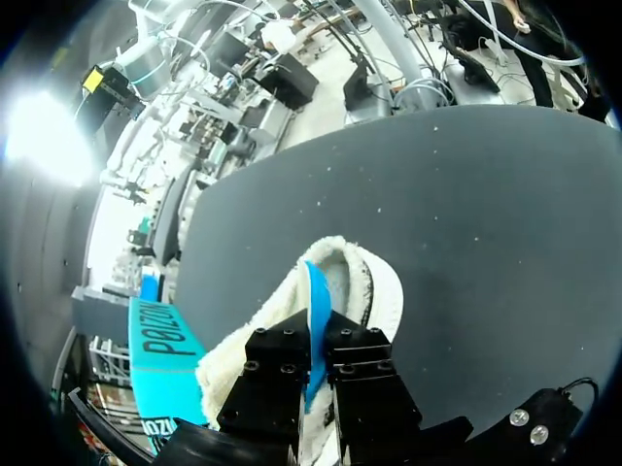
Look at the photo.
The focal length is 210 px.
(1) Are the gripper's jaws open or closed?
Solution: Closed, or nearly so
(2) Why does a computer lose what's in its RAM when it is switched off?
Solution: Ordinary RAM is volatile, so it needs constant power to hold its data.
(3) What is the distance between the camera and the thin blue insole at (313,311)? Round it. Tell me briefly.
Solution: It's roughly 10 cm from the lens.
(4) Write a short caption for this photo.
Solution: Robot gripper working at a fuzzy slipper
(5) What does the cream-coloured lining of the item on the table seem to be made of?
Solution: Fluffy, fleece-like fabric
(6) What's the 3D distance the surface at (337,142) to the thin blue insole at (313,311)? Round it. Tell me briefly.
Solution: Somewhere around 21 cm.
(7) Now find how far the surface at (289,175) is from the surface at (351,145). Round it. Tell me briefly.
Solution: They're about 10 cm apart.
